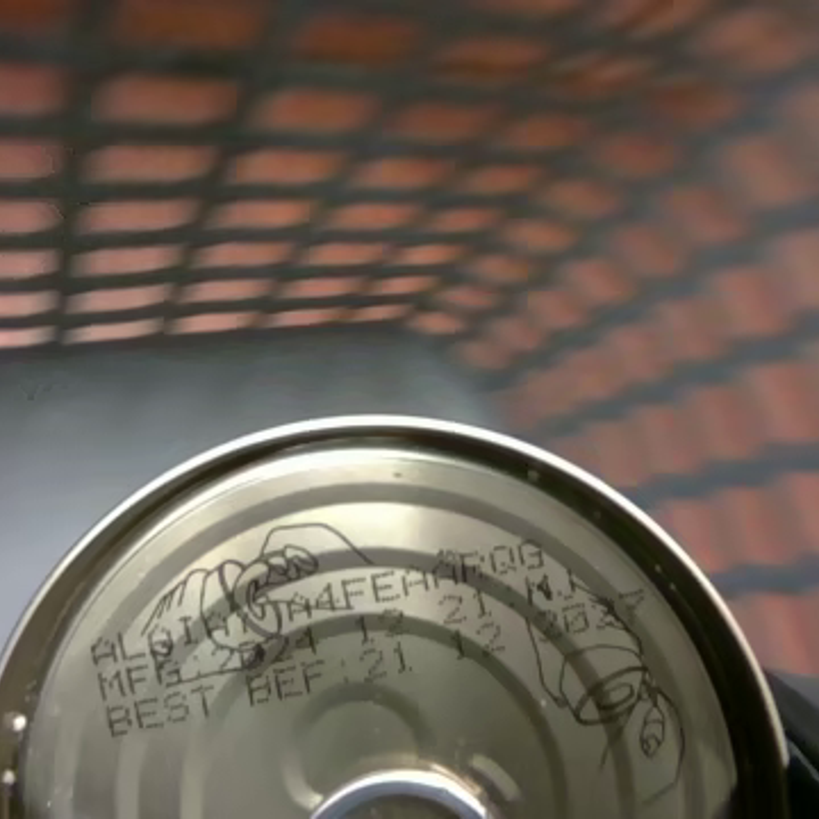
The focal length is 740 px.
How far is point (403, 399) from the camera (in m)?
0.333
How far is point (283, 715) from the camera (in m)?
0.072
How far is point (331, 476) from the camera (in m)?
0.072
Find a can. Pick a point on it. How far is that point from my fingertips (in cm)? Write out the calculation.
Where the fingertips would meet: pixel (375, 672), depth: about 9.5 cm
Can: pixel (374, 624), depth: about 7.2 cm
Ahead = object depth - fingertip depth = 7.2 - 9.5 = -2.3 cm
Right of the fingertips: about 0.0 cm
Down from the fingertips: about -1.3 cm
Distance = sqrt(ahead^2 + right^2 + down^2) = sqrt((-2.3)^2 + 0.0^2 + (-1.3)^2) = 2.6 cm
